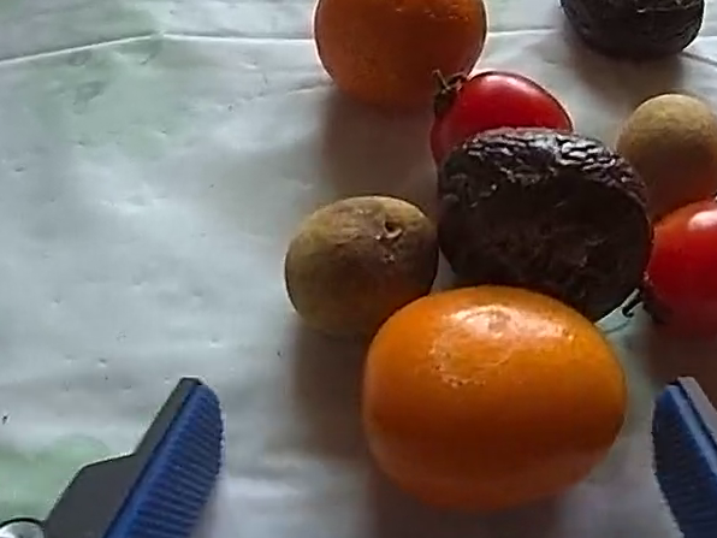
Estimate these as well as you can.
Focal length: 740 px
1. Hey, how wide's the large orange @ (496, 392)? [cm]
3.9
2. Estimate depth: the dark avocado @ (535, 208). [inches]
4.6
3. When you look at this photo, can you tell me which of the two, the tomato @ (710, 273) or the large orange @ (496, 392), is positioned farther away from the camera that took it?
tomato
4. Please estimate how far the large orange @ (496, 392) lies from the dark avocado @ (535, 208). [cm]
3.2
